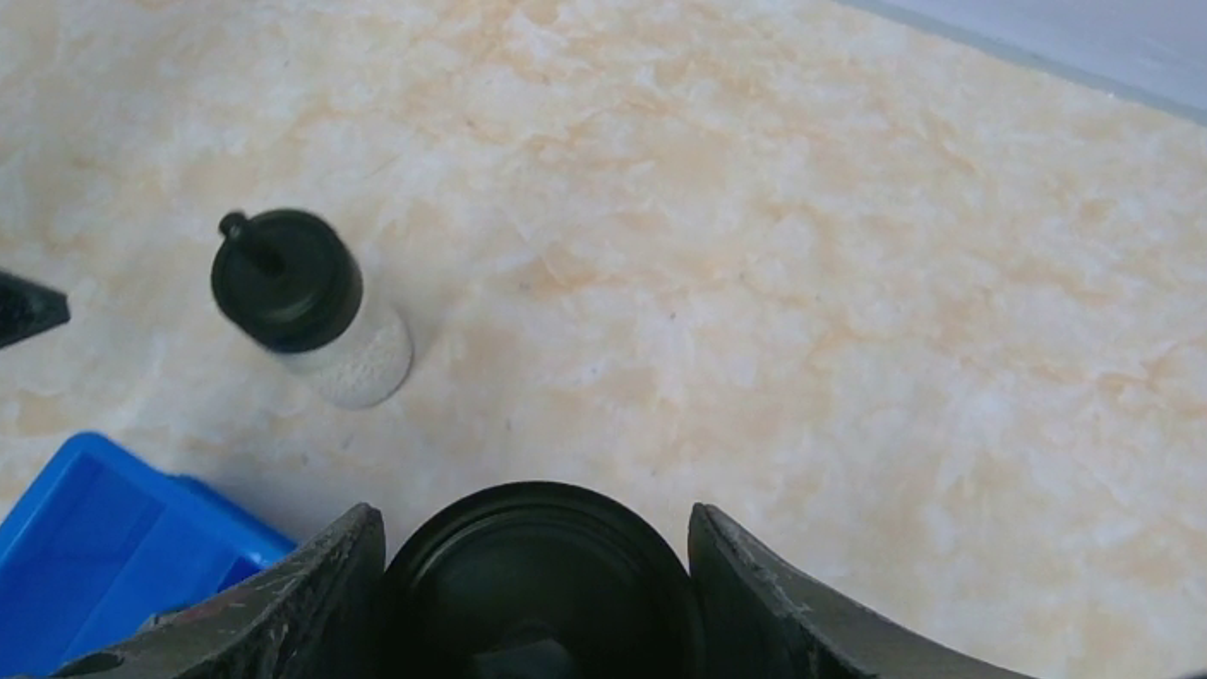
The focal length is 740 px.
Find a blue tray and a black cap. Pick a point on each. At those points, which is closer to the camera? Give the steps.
Blue tray: at (119, 544), depth ≈ 38.7 cm
Black cap: at (285, 270), depth ≈ 32.2 cm
Comparison: 32.2 < 38.7
Closer: black cap
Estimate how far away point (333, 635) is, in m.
0.106
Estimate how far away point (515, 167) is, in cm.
45.5
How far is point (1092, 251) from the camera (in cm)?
41.5
